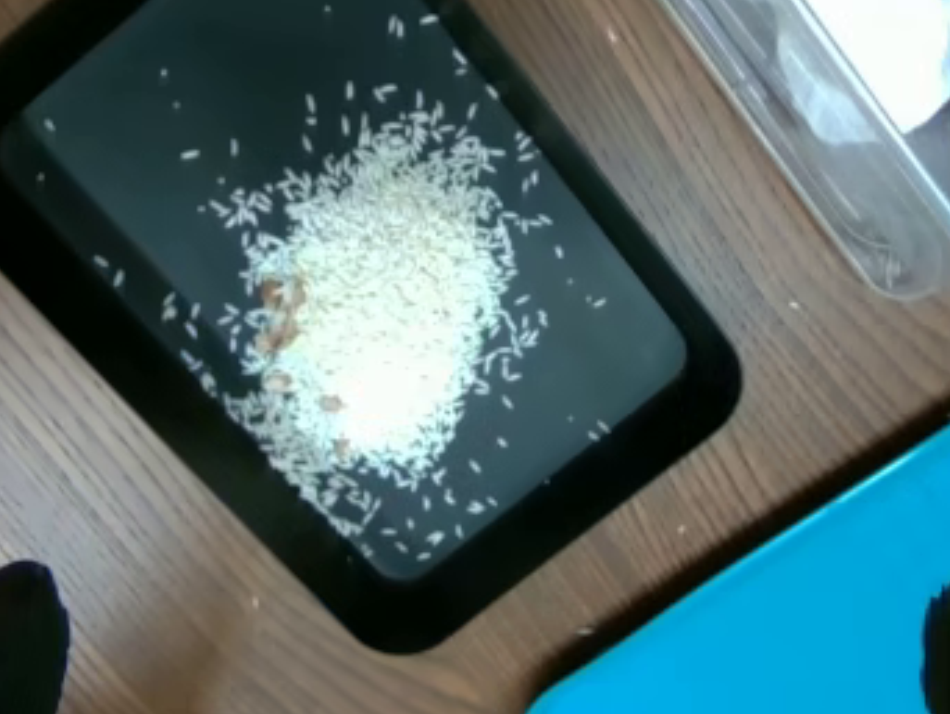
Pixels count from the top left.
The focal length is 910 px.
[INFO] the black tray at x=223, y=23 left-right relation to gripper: left
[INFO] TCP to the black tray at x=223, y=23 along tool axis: 0.28m
